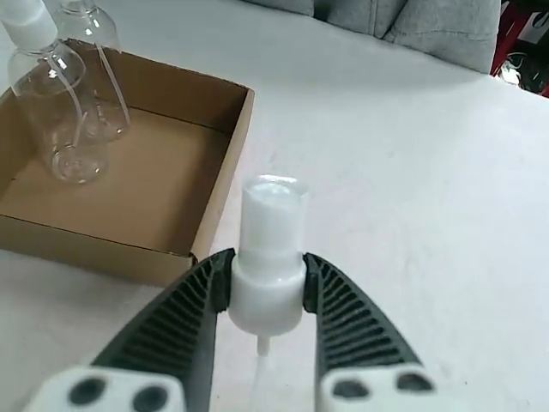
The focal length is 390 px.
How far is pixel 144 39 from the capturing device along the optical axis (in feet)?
1.30

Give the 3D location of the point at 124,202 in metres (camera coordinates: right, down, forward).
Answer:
(-0.118, -0.002, 0.289)

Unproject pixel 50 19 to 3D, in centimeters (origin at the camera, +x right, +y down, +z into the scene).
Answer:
(-12.2, -9.8, 20.2)

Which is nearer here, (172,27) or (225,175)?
(225,175)

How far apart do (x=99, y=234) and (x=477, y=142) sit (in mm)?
368

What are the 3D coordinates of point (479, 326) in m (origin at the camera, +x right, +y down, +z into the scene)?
(0.144, 0.088, 0.285)

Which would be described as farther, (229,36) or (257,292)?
(229,36)

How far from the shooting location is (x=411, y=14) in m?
0.41

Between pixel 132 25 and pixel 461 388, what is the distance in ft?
1.44

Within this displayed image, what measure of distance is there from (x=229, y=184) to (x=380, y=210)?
128mm

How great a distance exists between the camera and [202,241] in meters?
0.24

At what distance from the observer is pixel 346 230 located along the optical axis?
30.7 cm

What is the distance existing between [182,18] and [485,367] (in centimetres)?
43.8

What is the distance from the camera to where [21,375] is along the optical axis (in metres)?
0.22

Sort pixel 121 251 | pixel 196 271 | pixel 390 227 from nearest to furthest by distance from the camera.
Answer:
pixel 196 271
pixel 121 251
pixel 390 227

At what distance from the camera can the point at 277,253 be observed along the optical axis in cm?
12.1

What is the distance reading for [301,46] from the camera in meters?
0.44

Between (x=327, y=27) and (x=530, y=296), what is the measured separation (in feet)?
1.19

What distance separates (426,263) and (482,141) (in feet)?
0.59

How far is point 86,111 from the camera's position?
254 millimetres

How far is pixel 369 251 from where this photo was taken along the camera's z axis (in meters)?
0.30

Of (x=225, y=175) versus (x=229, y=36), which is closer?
(x=225, y=175)

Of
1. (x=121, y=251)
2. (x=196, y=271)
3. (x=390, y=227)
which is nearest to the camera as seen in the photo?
(x=196, y=271)
